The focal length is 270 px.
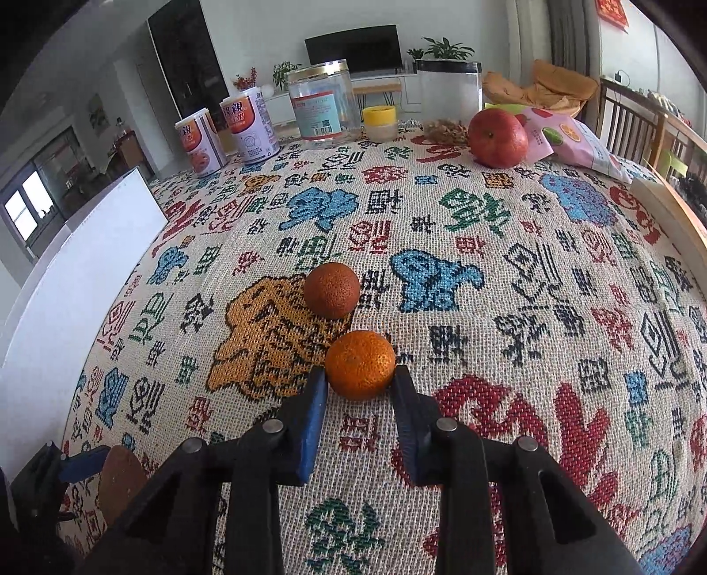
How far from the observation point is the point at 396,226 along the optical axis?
7.80 inches

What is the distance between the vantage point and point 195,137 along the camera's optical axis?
0.324 metres

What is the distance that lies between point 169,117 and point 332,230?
479.1cm

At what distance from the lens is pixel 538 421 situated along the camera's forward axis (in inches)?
3.93

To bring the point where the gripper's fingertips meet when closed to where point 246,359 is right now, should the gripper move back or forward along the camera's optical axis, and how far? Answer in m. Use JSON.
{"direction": "forward", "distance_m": 0.020}

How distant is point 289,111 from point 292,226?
2.771m

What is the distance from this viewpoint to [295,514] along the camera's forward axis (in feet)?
0.309

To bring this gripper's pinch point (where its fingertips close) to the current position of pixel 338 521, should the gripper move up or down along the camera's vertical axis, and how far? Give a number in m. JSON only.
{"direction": "down", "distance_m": 0.058}

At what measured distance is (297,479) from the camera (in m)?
0.062

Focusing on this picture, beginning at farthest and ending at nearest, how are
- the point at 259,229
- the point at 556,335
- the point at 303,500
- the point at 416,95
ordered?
the point at 416,95
the point at 259,229
the point at 556,335
the point at 303,500

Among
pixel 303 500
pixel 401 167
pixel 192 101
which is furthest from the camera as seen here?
pixel 192 101

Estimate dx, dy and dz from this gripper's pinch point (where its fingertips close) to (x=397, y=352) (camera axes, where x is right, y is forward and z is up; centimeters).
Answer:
(2.0, 0.8, 1.2)

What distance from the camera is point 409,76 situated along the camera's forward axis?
174.5 cm

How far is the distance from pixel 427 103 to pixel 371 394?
1.147 feet

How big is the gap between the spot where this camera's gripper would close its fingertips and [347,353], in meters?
0.022

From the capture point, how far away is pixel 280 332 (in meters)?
0.157

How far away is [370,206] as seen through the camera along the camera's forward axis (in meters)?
0.223

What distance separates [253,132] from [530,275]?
383 millimetres

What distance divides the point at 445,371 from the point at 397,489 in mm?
61

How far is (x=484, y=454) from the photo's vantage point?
6.1 centimetres

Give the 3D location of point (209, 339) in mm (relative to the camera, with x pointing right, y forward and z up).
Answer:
(-100, 164, -24)

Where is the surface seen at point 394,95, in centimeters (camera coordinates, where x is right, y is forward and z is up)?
(33.1, 189.0, 186.0)

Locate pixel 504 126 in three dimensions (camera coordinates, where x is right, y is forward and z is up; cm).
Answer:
(14.4, 19.5, 17.4)

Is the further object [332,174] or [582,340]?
[332,174]

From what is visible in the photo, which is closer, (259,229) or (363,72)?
(259,229)

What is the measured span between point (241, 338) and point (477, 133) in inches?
11.20

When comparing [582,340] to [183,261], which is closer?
[582,340]
